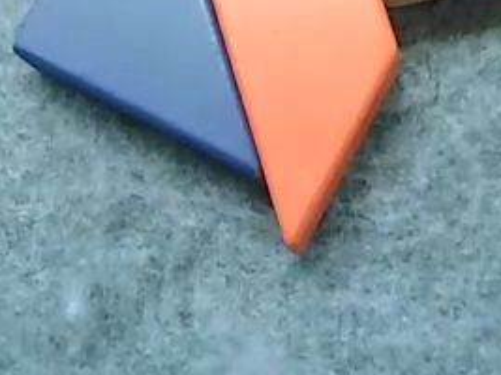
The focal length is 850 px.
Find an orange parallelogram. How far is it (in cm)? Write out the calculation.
Pixel: (308, 32)
Edges: (231, 59), (384, 13)
Span in the image = √((384 − 231)² + (59 − 13)²) = 160 px
True span ≈ 2.5 cm
Distance from the camera = focal length × true span / span in the image = 850 × 2.5 / 160 = 13.3 cm
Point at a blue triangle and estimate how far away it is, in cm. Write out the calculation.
Pixel: (121, 27)
Edges: (20, 54), (208, 2)
Span in the image = √((208 − 20)² + (54 − 2)²) = 195 px
True span ≈ 3.2 cm
Distance from the camera = focal length × true span / span in the image = 850 × 3.2 / 195 = 13.9 cm
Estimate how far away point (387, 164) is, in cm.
13.8
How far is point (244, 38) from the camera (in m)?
0.133
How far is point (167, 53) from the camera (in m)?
0.135
